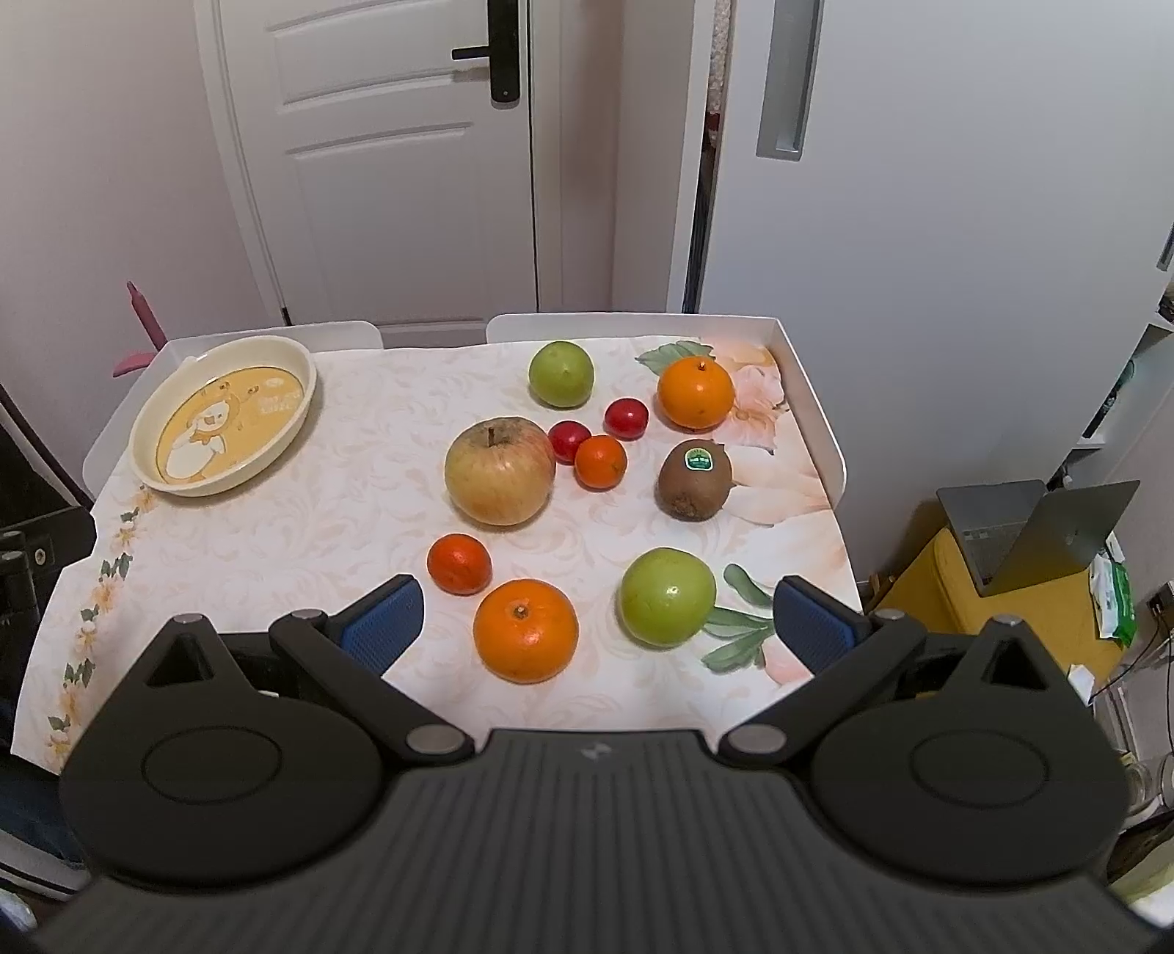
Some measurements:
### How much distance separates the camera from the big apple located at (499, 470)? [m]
Approximately 0.327 metres

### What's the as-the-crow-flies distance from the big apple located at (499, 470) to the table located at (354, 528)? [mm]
Approximately 125 millimetres

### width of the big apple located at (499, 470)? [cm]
Approximately 7.1 centimetres

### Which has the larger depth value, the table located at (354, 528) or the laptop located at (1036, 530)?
The laptop

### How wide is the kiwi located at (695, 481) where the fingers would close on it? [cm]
Approximately 4.8 centimetres

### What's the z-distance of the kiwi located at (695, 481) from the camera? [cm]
Approximately 35.4 centimetres

